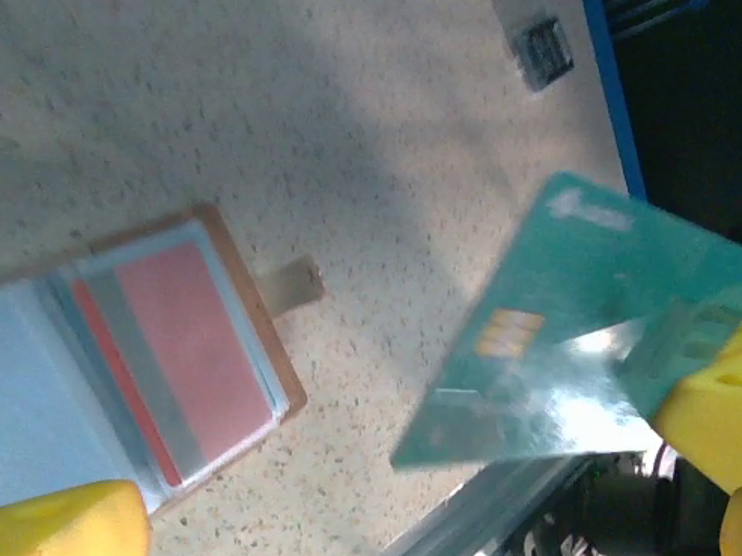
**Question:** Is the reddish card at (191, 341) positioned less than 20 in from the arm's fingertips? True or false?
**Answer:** true

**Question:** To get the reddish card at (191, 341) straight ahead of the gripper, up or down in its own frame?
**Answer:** down

